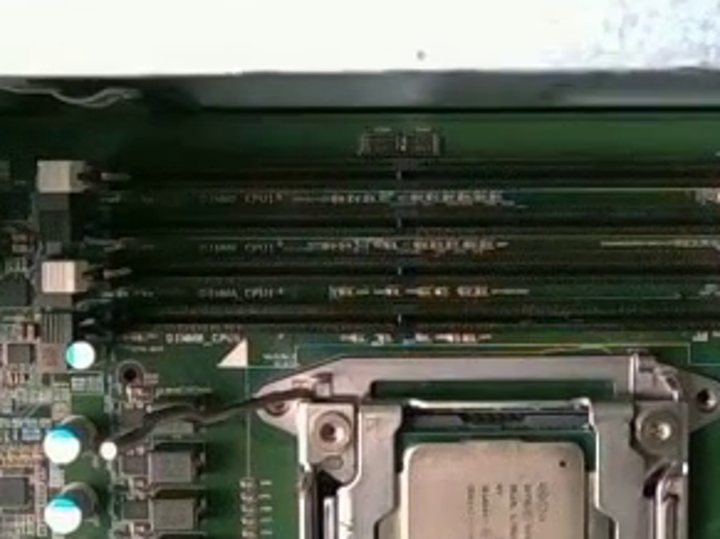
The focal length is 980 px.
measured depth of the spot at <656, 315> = 208 millimeters
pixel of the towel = Towel not visible
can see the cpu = 1
